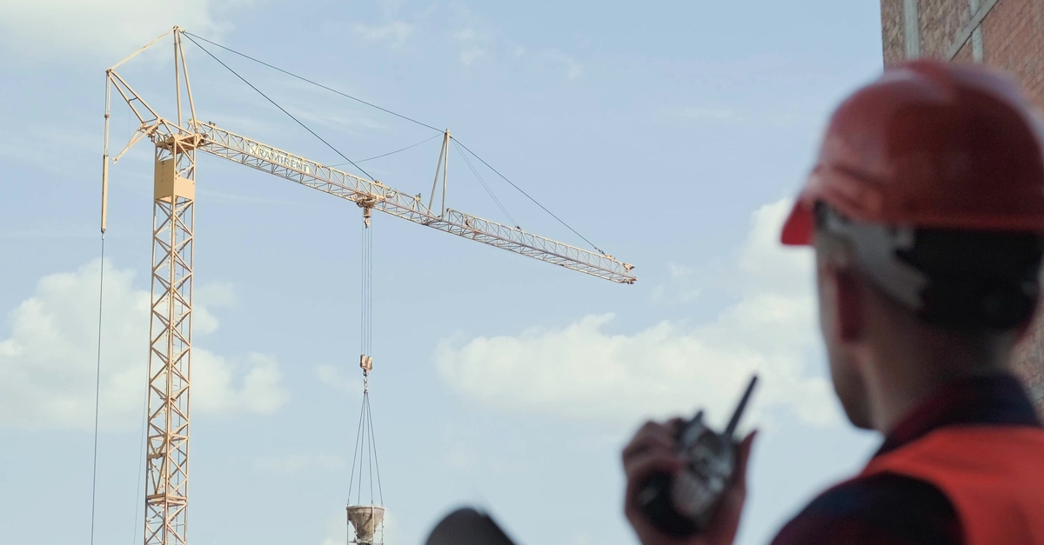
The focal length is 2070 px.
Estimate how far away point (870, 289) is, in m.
2.03
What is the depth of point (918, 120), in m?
1.98
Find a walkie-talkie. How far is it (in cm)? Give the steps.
Pixel: (696, 477)
Opposite edges: (661, 529), (755, 375)
Apparent span = sqrt((755 - 661)**2 + (529 - 375)**2) = 180 px
Physical span ~ 18.0 cm
Depth = focal length * physical span / apparent span = 2070 * 18.0 / 180 = 207.0 cm
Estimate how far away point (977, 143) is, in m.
1.98
